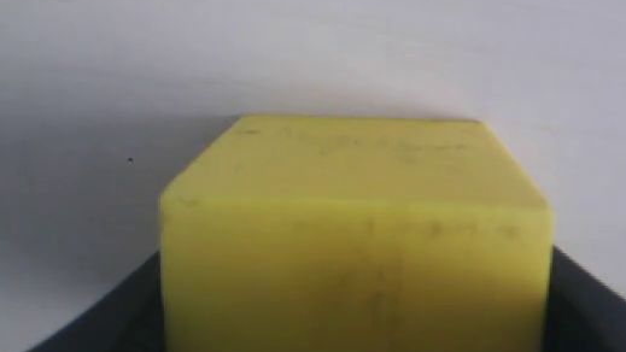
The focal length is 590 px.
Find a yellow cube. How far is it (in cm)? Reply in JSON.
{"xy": [356, 264], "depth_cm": 8.7}
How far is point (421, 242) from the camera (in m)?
0.09
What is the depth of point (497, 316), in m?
0.09
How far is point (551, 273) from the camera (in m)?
0.09
